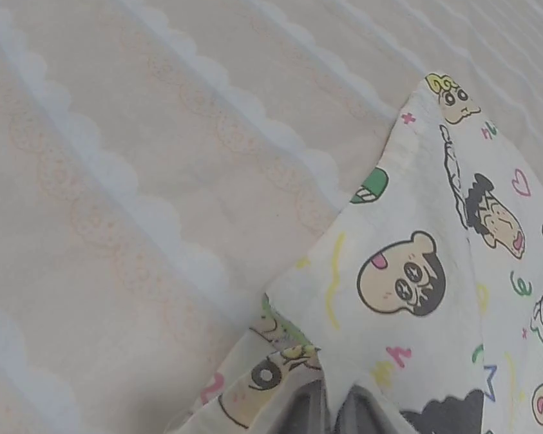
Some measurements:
i need the depth for the surface at 257,103
A rough figure will do. 18 cm.
i need the depth for the surface at 77,198
A rough figure will do. 14 cm.
i need the depth for the surface at 469,1
A rough figure will do. 35 cm.
i need the depth for the surface at 225,226
A rough figure will do. 15 cm.
i need the depth for the surface at 444,237
A rough figure will do. 16 cm.
i need the depth for the surface at 49,382
A rough figure will do. 11 cm.
